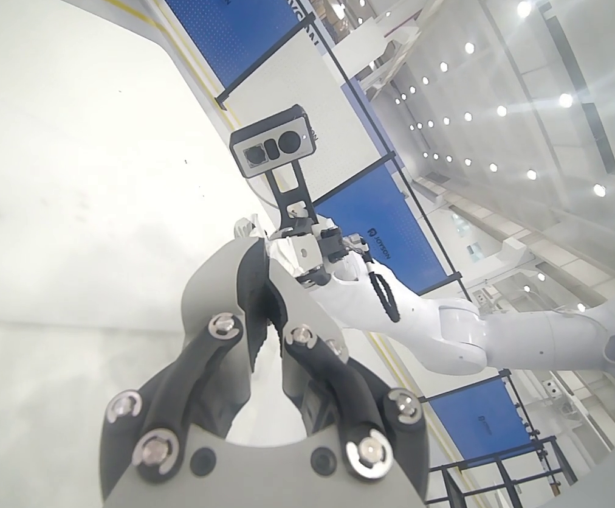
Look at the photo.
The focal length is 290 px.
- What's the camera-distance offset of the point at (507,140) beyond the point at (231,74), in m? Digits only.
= 2.53
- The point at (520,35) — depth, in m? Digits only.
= 4.01
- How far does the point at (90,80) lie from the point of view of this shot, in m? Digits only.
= 0.33
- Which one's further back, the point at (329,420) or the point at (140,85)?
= point at (140,85)
